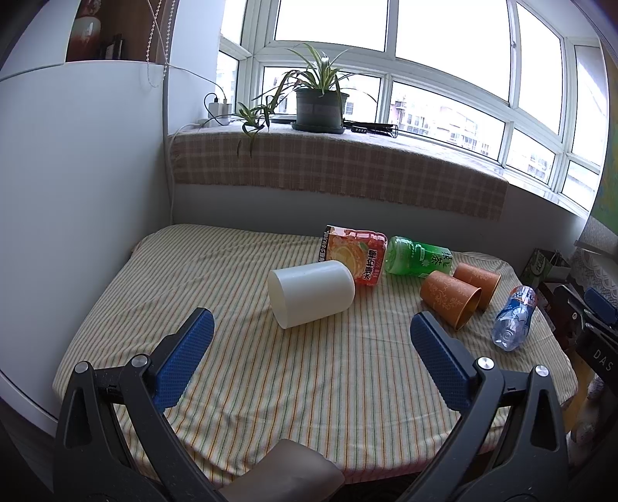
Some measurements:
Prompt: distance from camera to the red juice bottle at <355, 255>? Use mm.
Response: The depth is 334 mm.

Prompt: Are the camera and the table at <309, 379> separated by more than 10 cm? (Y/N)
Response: Y

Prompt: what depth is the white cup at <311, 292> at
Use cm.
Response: It's about 26.8 cm away.

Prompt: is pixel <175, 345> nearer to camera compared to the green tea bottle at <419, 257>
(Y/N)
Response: Y

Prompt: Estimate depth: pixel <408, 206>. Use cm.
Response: Pixel <408, 206> sits about 55.1 cm away.

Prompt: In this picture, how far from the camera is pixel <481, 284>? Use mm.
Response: That's 314 mm.

